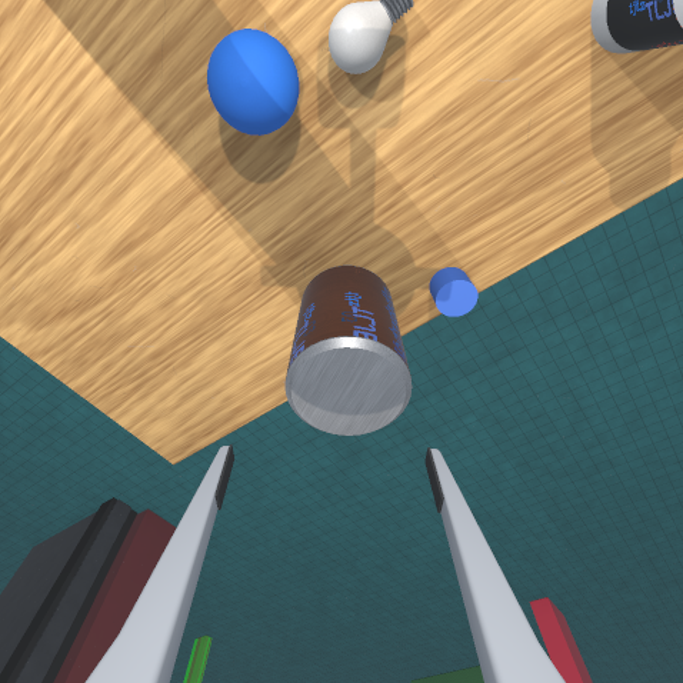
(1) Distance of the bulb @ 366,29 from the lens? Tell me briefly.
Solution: 0.19 m.
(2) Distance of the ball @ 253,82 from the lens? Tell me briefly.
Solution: 0.18 m.
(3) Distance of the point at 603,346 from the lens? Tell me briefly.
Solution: 1.21 m.
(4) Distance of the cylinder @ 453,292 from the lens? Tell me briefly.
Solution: 0.28 m.
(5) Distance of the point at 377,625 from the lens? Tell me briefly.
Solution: 2.27 m.
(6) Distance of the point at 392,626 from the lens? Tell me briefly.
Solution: 2.27 m.
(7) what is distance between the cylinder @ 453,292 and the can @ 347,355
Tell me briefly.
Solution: ~0.12 m
